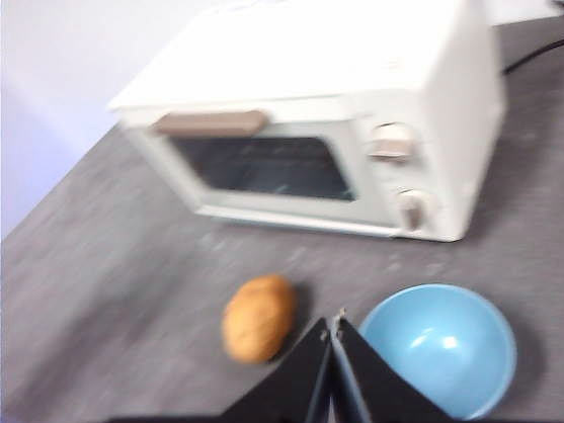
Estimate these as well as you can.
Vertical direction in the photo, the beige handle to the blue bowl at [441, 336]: down.
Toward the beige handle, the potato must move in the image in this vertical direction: up.
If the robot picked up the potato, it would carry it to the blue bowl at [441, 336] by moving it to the right in the frame.
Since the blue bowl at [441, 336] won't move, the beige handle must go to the right in the image to meet it.
